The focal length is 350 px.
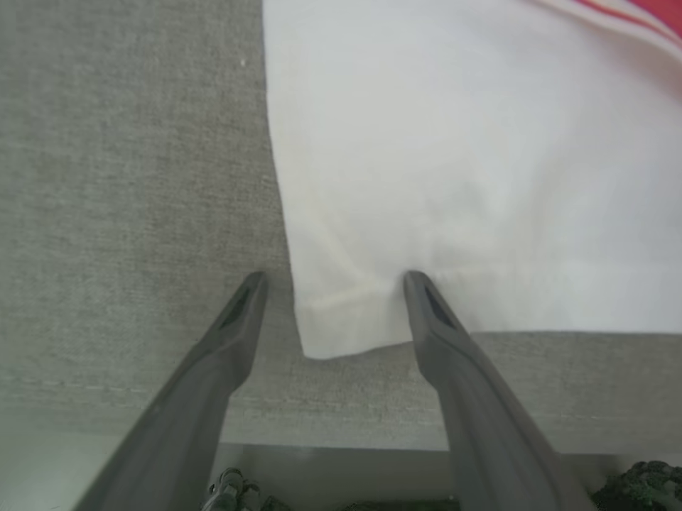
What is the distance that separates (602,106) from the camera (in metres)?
0.095

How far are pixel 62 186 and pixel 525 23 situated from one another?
0.126 meters

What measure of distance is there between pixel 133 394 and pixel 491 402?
0.312 ft

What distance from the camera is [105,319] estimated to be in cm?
9.2

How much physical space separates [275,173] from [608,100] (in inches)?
3.73

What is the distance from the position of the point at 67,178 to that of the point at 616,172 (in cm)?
15.0

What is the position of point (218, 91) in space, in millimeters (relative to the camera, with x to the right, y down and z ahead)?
(-31, -41, 84)

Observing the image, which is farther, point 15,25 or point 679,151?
point 679,151

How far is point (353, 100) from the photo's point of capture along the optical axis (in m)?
0.087

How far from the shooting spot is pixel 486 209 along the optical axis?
0.096m

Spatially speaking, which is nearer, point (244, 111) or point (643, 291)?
point (244, 111)

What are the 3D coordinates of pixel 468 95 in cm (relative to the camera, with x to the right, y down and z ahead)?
(3.4, -4.2, 9.1)

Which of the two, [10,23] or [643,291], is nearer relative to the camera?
[10,23]

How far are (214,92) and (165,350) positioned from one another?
0.234 ft

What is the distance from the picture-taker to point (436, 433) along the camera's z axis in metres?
0.115

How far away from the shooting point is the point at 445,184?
0.093m

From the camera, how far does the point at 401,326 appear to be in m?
0.103

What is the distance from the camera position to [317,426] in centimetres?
11.0

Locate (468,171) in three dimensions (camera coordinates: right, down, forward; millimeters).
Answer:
(34, -23, 93)

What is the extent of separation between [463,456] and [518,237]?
61 millimetres

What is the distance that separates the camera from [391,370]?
10.7 centimetres
